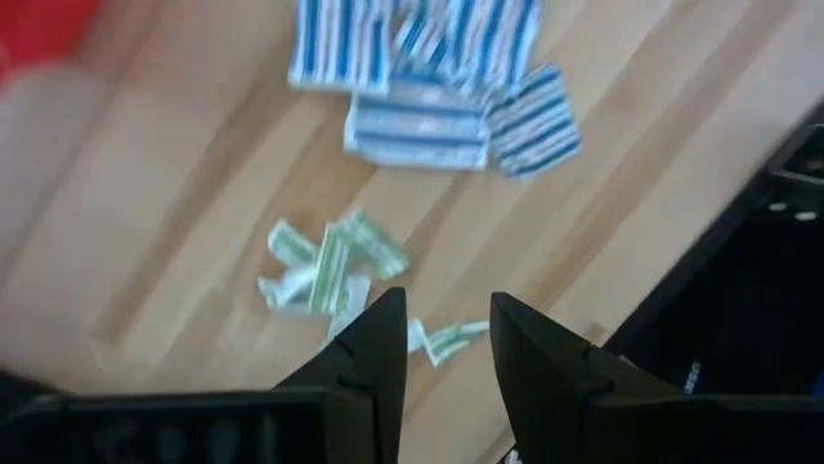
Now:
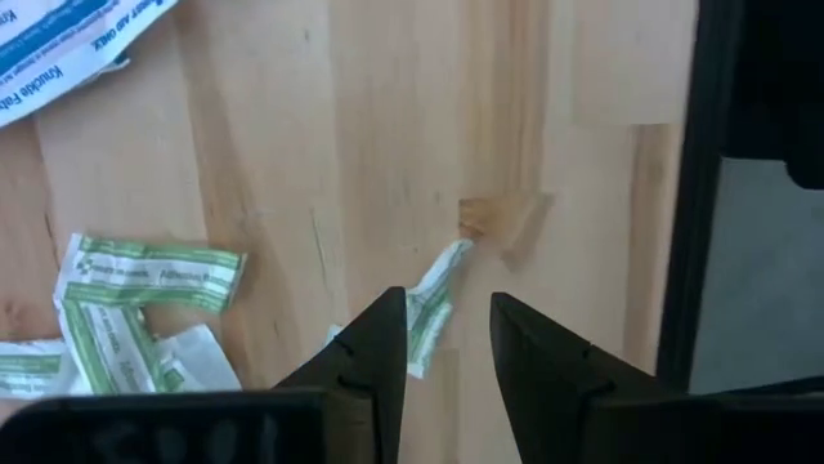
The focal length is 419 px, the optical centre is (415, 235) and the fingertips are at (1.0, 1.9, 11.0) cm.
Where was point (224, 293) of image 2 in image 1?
[391, 275]
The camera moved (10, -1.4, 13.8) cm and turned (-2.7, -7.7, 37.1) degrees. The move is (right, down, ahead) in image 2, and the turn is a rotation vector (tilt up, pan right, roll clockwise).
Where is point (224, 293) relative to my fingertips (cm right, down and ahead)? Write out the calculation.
In image 1: (391, 275)
Lens distortion: small
Corrected for the turn = (391, 275) rotated by (2.7, 7.7, -37.1) degrees = (466, 245)
Shift in x = 466 - 224 = 242 px
Pixels from centre = 466 - 415 = 51 px
Depth = (focal length * move right - pixels from centre * move ahead) / shift = (419 * 10 - 51 * 13.8) / 242 = (4190 - 703.8) / 242 = 3486.2 / 242 = 14.4 cm
Right of the camera = (x - centre x) * depth / focal length = (224 - 415) * 14.4 / 419 = -6.6 cm
Down from the camera = (y - centre y) * depth / focal length = (293 - 235) * 14.4 / 419 = 2.0 cm
From the fingertips = (right, down, depth) - fingertips = (-6.6, 2.0, 14.4) - (1.0, 1.9, 11.0) = (-7.6, 0.1, 3.4) cm
Between the fingers? no
